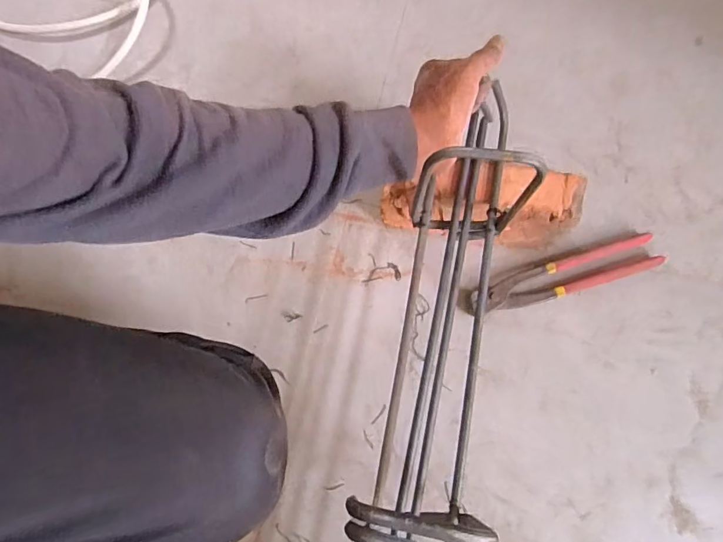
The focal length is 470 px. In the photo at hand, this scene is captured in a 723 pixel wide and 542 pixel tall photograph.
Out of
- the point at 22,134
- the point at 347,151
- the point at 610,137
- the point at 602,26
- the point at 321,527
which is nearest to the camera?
the point at 22,134

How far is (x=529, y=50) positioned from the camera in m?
0.622

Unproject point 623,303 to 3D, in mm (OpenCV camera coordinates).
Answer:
(283, 35, 511)

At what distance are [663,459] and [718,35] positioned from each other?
21.03 inches

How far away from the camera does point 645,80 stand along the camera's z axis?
59.7 centimetres

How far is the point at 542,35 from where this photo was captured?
24.88 inches

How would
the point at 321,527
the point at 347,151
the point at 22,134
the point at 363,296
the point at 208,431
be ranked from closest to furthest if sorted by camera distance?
1. the point at 22,134
2. the point at 208,431
3. the point at 347,151
4. the point at 321,527
5. the point at 363,296

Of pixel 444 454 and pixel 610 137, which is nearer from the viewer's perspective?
pixel 444 454

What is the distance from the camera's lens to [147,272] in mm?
525

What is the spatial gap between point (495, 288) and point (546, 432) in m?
0.152

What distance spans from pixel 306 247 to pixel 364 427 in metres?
0.203

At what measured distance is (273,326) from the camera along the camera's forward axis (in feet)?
1.664

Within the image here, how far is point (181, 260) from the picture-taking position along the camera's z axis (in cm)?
53.0

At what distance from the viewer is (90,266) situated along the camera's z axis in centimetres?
52.3

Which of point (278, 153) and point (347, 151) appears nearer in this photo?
point (278, 153)

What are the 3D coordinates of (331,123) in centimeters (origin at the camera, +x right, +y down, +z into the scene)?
(-2.2, -10.8, 34.6)

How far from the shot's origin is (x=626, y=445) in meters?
0.470

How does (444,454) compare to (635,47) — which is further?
(635,47)

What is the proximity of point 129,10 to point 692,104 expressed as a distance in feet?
2.371

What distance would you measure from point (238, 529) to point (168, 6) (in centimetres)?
63.5

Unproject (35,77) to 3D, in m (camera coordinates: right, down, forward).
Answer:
(-0.148, -0.087, 0.214)

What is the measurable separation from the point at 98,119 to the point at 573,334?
469 mm

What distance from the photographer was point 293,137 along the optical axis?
315 mm
